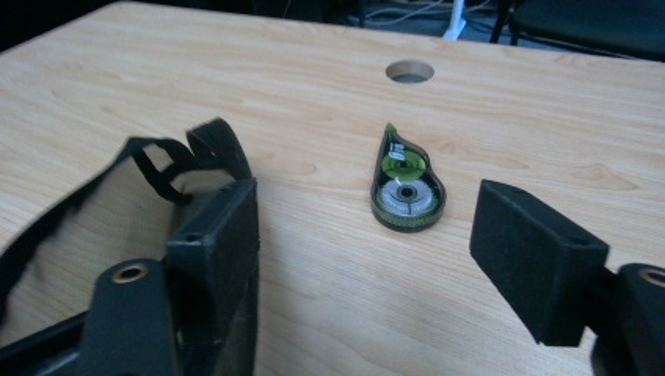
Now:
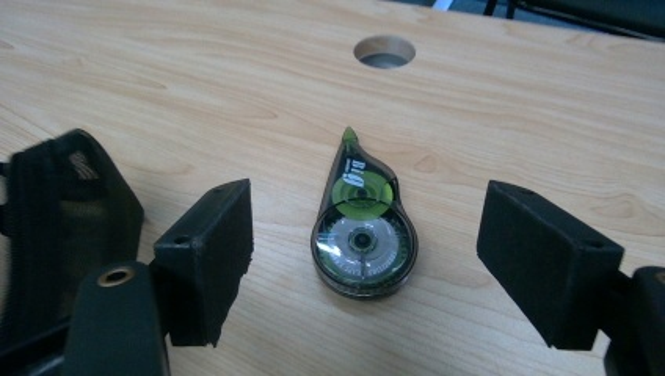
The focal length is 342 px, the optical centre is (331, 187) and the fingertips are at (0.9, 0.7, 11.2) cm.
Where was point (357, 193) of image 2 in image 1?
[400, 164]
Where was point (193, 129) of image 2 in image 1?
[270, 129]
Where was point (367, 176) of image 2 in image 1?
[406, 153]
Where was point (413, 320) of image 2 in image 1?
[445, 244]
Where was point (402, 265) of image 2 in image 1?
[436, 206]
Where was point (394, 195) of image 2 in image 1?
[426, 165]
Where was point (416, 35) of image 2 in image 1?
[433, 59]
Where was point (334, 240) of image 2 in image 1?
[387, 192]
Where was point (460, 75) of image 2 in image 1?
[470, 87]
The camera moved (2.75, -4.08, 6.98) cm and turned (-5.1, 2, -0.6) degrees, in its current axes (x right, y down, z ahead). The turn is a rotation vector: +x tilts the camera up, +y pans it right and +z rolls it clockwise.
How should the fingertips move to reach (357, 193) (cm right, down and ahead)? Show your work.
Match in image 1: (400, 164)
Lens distortion: small
Without the rotation = (400, 164) rotated by (5.1, -2, 0.6) degrees = (389, 134)
Disparity in y = 134 - 193 = -59 px
Pixels from centre = 134 - 187 = -53 px
Depth = (focal length * move down - pixels from centre * move ahead) / disparity = (342 * (-4.08) - (-53) * 6.98) / (-59) = (-1395.36 - (-369.94)) / (-59) = -1025.42 / (-59) = 17.4 cm
Right of the camera = (x - centre x) * depth / focal length = (357 - 331) * 17.4 / 342 = 1.3 cm
Down from the camera = (y - centre y) * depth / focal length = (193 - 187) * 17.4 / 342 = 0.3 cm
From the fingertips = (right, down, depth) - fingertips = (1.3, 0.3, 17.4) - (0.9, 0.7, 11.2) = (0.4, -0.4, 6.2) cm
Between the fingers? no
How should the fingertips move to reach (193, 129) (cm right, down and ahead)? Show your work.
Match in image 1: (270, 129)
Lens distortion: small
Without the rotation = (270, 129) rotated by (5.1, -2, 0.6) degrees = (257, 96)
Disparity in x = 257 - 193 = 64 px
Pixels from centre = 257 - 331 = -74 px
Depth = (focal length * move right - pixels from centre * move ahead) / disparity = (342 * 2.75 - (-74) * 6.98) / 64 = (940.5 - (-516.52)) / 64 = 1457.02 / 64 = 22.8 cm
Right of the camera = (x - centre x) * depth / focal length = (193 - 331) * 22.8 / 342 = -9.2 cm
Down from the camera = (y - centre y) * depth / focal length = (129 - 187) * 22.8 / 342 = -3.9 cm
From the fingertips = (right, down, depth) - fingertips = (-9.2, -3.9, 22.8) - (0.9, 0.7, 11.2) = (-10.1, -4.6, 11.6) cm
Between the fingers? no
